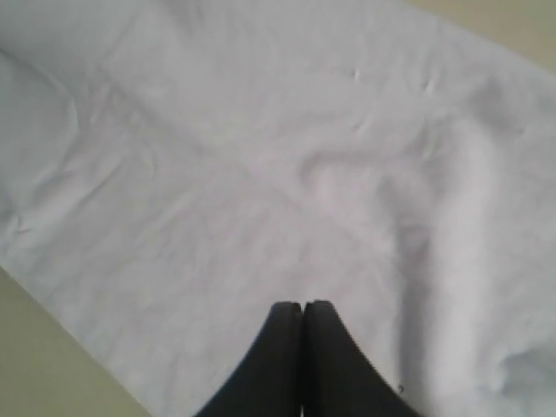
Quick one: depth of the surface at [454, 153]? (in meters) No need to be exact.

About 0.23 m.

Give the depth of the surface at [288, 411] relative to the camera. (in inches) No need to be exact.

About 3 in.

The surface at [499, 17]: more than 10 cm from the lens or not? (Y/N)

Y.

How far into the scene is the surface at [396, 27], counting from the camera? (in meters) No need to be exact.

About 0.26 m.

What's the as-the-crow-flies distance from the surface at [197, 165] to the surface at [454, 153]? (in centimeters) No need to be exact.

About 12 cm.

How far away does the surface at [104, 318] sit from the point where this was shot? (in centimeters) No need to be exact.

About 27 cm.

